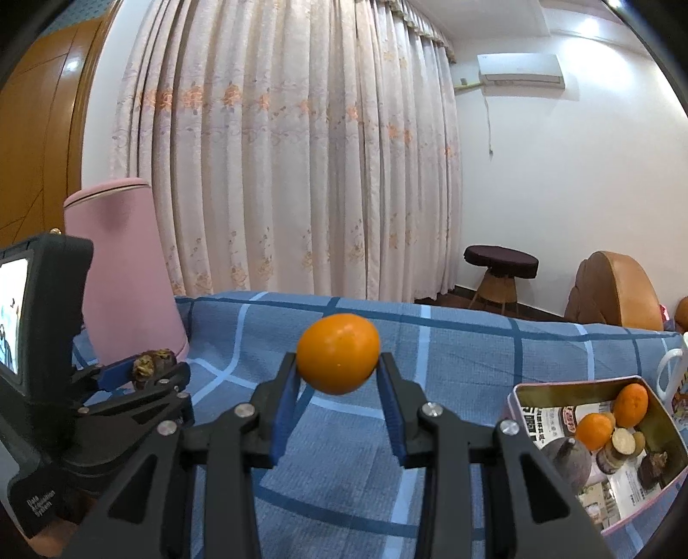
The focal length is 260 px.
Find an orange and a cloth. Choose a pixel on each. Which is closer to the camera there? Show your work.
Orange: pixel (338, 352), depth ~ 10.4 cm
Cloth: pixel (338, 496), depth ~ 14.2 cm
Compare the depths: 10.4 < 14.2
Closer: orange
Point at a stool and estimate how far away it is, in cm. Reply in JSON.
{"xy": [505, 265], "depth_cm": 158.9}
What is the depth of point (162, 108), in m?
0.585
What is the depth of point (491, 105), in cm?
162.7
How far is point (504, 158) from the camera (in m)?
1.773
